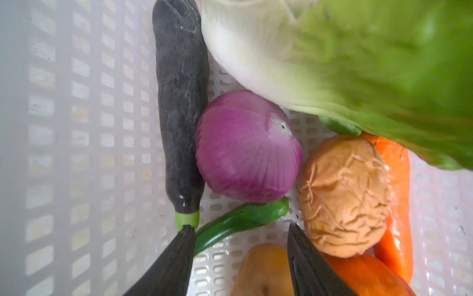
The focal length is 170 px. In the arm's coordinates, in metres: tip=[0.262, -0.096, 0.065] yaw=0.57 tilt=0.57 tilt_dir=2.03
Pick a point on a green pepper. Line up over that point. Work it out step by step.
Green pepper: at (243, 220)
Going straight down, the gripper lands at: (234, 214)
Error right in the image ≈ 0.007 m
Error up in the image ≈ -0.003 m
Image right, in the arm's axes = (cos(yaw), sin(yaw)) = (cos(0.57), sin(0.57)) = (0.842, 0.540)
Image up, in the arm's axes = (-sin(yaw), cos(yaw)) = (-0.540, 0.842)
Move = error right * image right + error up * image up = 0.007 * (0.842, 0.540) + (-0.003) * (-0.540, 0.842) = (0.008, 0.001) m
Goal = tip + move = (0.262, -0.096) + (0.008, 0.001) = (0.270, -0.095) m
Length of the move = sqrt(0.008^2 + 0.001^2) = 0.008 m
Lined up to begin with (within 0.02 m)? 0.008 < 0.02, so yes
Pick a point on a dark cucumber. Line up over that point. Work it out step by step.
Dark cucumber: at (181, 116)
Going straight down, the gripper lands at: (234, 214)
Error right in the image ≈ -0.036 m
Error up in the image ≈ 0.067 m
Image right, in the arm's axes = (cos(yaw), sin(yaw)) = (cos(0.57), sin(0.57)) = (0.842, 0.540)
Image up, in the arm's axes = (-sin(yaw), cos(yaw)) = (-0.540, 0.842)
Move = error right * image right + error up * image up = -0.036 * (0.842, 0.540) + 0.067 * (-0.540, 0.842) = (-0.066, 0.037) m
Goal = tip + move = (0.262, -0.096) + (-0.066, 0.037) = (0.196, -0.059) m
Length of the move = sqrt((-0.066)^2 + 0.037^2) = 0.076 m
Lined up to begin with (within 0.02 m)? 0.076 >= 0.02, so no
